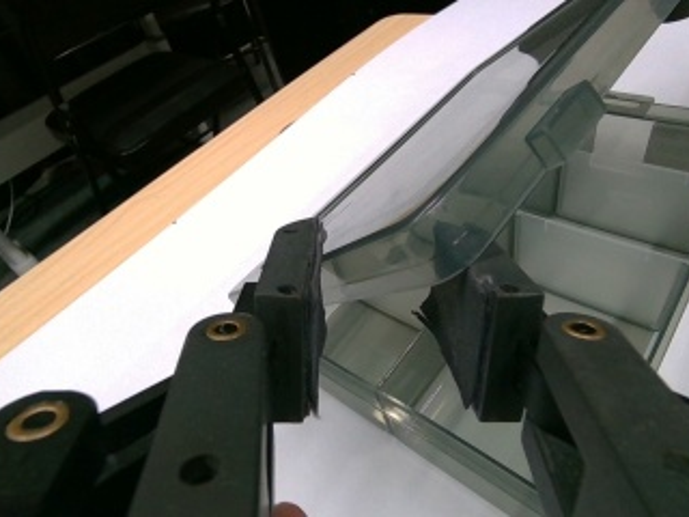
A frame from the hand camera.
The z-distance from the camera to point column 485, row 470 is 13.0 cm.
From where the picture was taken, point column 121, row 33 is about 137.5 cm away.
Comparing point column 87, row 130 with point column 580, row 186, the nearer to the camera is point column 580, row 186.
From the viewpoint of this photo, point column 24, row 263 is 139.4 cm away.
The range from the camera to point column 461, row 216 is 8.8 cm.
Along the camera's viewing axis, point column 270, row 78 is 188.7 cm out.
